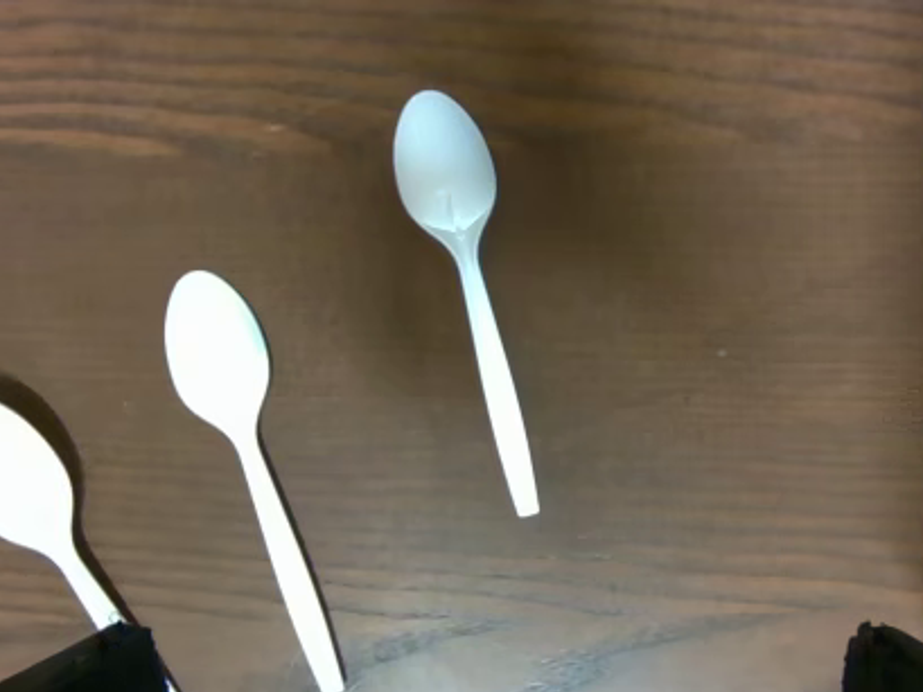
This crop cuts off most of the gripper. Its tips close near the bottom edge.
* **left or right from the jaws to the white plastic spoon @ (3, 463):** Left.
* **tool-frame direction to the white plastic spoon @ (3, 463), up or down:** Down.
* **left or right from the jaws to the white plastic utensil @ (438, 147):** Left.
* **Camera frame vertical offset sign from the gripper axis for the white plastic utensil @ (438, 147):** Up.
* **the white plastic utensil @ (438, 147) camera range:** 28.1 cm.
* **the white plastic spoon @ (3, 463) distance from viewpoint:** 27.0 cm.
